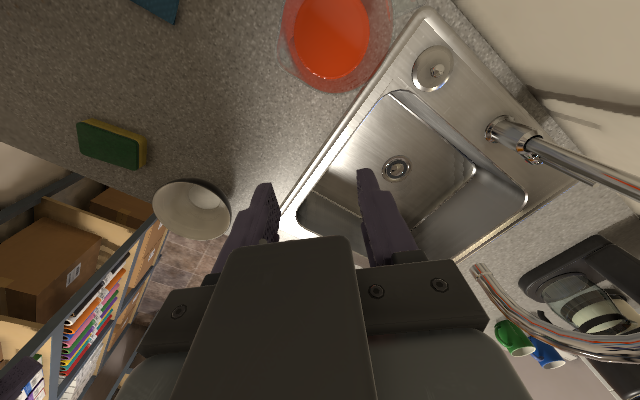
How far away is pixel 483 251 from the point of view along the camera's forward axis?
0.636 meters

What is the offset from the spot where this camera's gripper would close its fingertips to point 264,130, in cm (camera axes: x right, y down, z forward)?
(-10.4, -12.8, 27.3)

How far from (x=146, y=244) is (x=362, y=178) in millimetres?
1598

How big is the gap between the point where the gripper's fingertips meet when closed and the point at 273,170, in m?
0.340

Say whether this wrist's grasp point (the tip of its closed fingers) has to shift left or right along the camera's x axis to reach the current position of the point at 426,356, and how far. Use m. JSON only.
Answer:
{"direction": "right", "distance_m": 0.026}

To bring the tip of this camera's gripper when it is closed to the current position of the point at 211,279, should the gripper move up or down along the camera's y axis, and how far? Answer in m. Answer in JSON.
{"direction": "down", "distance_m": 0.037}

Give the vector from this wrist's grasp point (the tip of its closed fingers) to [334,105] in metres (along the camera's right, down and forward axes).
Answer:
(0.029, -0.167, 0.251)

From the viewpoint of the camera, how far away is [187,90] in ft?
1.278

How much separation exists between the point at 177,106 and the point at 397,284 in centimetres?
47.8

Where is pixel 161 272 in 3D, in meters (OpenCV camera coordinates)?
(-1.416, 0.648, 2.012)

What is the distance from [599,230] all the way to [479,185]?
309 mm

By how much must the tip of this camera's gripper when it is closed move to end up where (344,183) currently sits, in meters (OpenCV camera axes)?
(0.078, -0.046, 0.539)

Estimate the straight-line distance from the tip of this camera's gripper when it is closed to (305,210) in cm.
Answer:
46.3

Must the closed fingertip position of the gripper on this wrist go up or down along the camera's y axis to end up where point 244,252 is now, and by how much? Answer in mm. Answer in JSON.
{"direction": "down", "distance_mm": 18}

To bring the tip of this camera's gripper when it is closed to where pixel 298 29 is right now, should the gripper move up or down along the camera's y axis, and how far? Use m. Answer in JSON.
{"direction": "up", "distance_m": 0.224}

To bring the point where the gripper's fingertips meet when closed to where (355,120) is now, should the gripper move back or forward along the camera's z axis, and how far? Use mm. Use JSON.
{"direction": "forward", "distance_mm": 265}

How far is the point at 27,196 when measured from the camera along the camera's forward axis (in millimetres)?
910

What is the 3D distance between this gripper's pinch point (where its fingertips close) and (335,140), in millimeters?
308

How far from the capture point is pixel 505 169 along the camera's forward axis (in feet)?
1.605

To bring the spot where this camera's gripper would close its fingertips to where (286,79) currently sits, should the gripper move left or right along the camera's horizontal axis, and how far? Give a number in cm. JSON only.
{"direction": "left", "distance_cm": 5.5}
